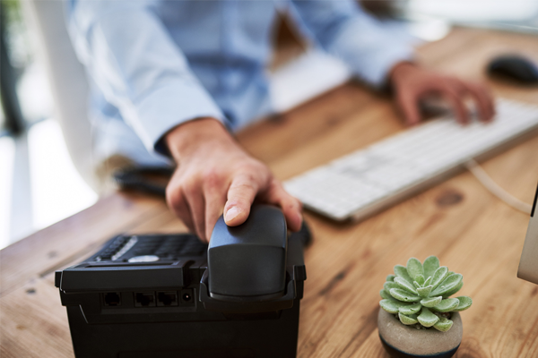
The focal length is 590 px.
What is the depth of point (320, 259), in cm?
57.6
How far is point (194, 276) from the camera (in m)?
0.440
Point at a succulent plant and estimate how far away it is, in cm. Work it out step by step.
Position in the image: (423, 294)
Edge pixels: (383, 288), (472, 301)
Size in pixels = sqrt((472 - 383)^2 + (301 - 288)^2) = 90 px
True size: about 6.5 cm
Depth = focal length * true size / size in pixels = 590 * 6.5 / 90 = 42.6 cm
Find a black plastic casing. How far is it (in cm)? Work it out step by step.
Position in the image: (183, 317)
Edge pixels: (63, 304), (298, 313)
Size in pixels = sqrt((298 - 63)^2 + (313 - 304)^2) = 235 px
True size: about 17.5 cm
Depth = focal length * true size / size in pixels = 590 * 17.5 / 235 = 43.9 cm
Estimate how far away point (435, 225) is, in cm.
62.0
